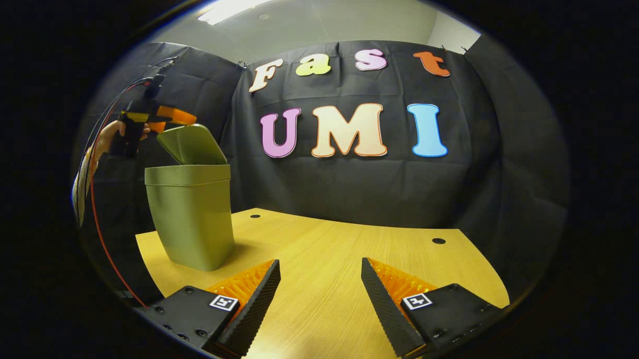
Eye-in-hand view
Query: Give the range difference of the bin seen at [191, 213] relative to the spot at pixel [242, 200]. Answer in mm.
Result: -812 millimeters.
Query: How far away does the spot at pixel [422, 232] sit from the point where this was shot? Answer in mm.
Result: 568 millimeters.
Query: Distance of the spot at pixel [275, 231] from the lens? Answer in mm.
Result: 617 millimeters.
